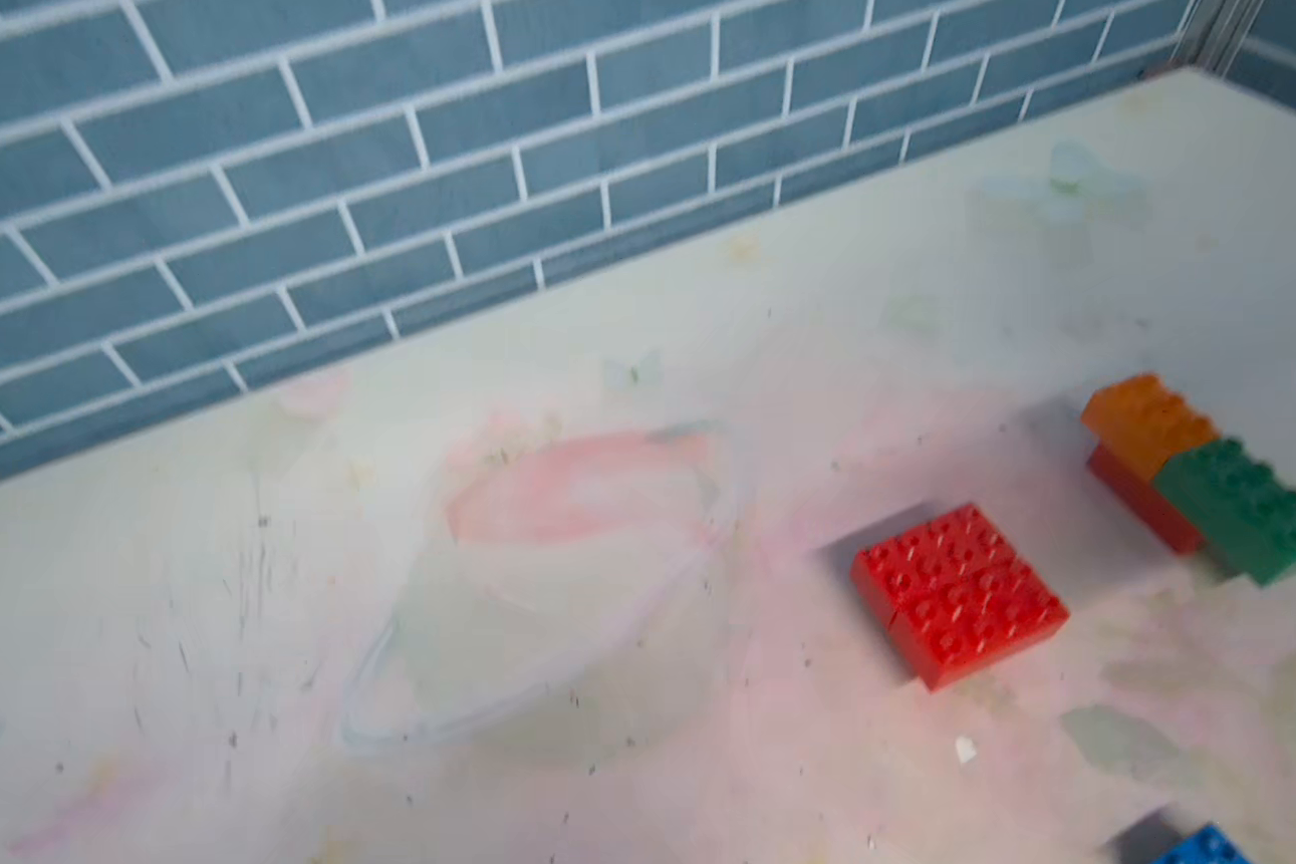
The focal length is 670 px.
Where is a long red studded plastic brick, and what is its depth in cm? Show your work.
Pixel: (957, 598)
Edges: (925, 523), (992, 662)
Size in pixels = √((992 − 925)² + (662 − 523)²) = 154 px
True size ≈ 6.6 cm
Distance from the camera = focal length × true size / size in pixels = 670 × 6.6 / 154 = 28.7 cm
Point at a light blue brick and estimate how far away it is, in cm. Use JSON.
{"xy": [66, 63], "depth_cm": 35.5}
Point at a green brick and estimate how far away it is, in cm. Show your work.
Pixel: (1251, 515)
Edges: (1215, 549), (1275, 478)
Size in pixels = √((1275 − 1215)² + (549 − 478)²) = 93 px
True size ≈ 3.9 cm
Distance from the camera = focal length × true size / size in pixels = 670 × 3.9 / 93 = 28.1 cm
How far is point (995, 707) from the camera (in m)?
0.304
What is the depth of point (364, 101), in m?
0.413
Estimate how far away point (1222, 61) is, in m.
0.597
